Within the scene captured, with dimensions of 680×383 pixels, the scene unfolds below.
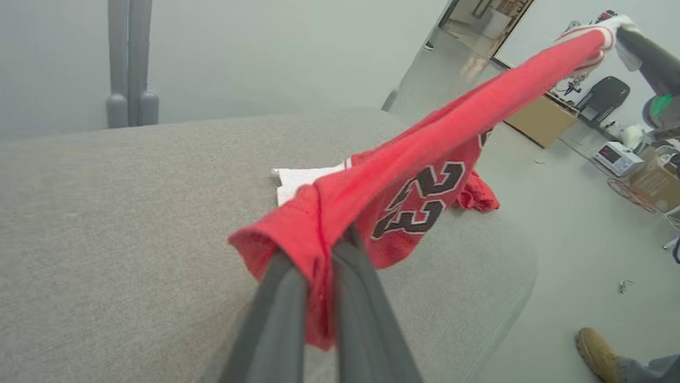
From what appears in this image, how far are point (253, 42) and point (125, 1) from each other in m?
0.297

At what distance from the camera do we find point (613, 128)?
356.0cm

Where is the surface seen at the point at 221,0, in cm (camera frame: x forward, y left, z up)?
(63.1, 24.6, 40.2)

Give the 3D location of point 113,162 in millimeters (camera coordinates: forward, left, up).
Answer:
(352, 270, 34)

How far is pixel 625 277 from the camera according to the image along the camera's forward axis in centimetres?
169.4

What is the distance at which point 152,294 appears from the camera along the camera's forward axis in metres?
0.273

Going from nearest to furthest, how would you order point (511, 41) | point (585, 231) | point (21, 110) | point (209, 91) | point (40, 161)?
1. point (40, 161)
2. point (21, 110)
3. point (209, 91)
4. point (585, 231)
5. point (511, 41)

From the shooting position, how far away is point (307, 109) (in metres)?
1.095

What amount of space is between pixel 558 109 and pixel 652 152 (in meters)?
1.428

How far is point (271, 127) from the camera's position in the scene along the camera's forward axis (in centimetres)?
54.2

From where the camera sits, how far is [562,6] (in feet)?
11.345

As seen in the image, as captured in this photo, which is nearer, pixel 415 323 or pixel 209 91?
pixel 415 323

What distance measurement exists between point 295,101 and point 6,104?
711mm

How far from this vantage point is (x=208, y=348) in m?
0.267

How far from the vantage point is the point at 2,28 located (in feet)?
1.388

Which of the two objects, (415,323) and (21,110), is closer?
(415,323)

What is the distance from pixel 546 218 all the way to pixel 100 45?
2016 millimetres

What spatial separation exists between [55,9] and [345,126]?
0.540 metres

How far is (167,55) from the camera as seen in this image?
643 millimetres

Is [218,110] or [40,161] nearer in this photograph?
[40,161]

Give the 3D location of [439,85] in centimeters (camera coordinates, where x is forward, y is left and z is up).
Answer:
(272.4, -82.7, 88.9)

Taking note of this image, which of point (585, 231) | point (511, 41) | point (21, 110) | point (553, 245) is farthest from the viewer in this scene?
point (511, 41)

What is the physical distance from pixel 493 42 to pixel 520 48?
1.968 feet
